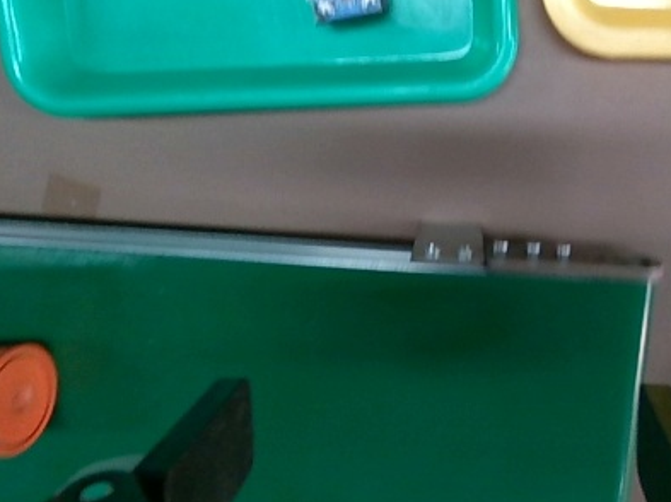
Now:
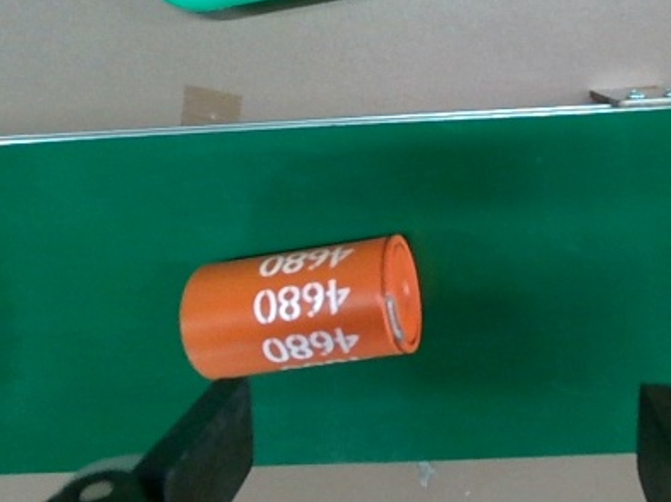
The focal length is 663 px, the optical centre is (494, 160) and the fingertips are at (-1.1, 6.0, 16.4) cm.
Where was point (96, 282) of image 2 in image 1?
out of view
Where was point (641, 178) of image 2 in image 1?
[426, 329]
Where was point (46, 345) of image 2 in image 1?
out of view
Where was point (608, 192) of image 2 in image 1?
[397, 337]
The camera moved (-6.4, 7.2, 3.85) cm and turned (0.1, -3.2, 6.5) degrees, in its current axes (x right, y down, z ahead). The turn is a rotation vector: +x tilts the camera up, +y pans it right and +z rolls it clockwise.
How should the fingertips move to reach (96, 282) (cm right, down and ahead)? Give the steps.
Match in image 1: out of view, so can't triangulate
Depth ≈ 27.3 cm
Right of the camera ≈ -16.6 cm
Down from the camera ≈ 5.1 cm
From the fingertips = (right, down, depth) − fingertips = (-16.6, 5.1, 27.3) − (-1.1, 6.0, 16.4) = (-15.5, -0.9, 10.9) cm
Would the fingertips close on that exact spot? no
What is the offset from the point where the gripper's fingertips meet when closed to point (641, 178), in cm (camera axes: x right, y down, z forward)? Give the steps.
Match in image 1: (426, 329)
Lens distortion: small
Corrected for the turn = (426, 329) rotated by (-0.1, 3.2, -6.5) degrees = (483, 334)
Shift in x = 483 − 641 = -158 px
Pixels from centre = 483 − 494 = -11 px
Depth = (focal length × move right − pixels from centre × move ahead) / shift = (663 × (-6.4) − (-11) × 3.85) / (-158) = (-4243.2 − (-42.35)) / (-158) = -4200.85 / (-158) = 26.6 cm
Right of the camera = (x − centre x) × depth / focal length = (641 − 494) × 26.6 / 663 = 5.9 cm
Down from the camera = (y − centre y) × depth / focal length = (178 − 160) × 26.6 / 663 = 0.7 cm
From the fingertips = (right, down, depth) − fingertips = (5.9, 0.7, 26.6) − (-1.1, 6.0, 16.4) = (7.0, -5.3, 10.2) cm
Would the fingertips close on that exact spot? no
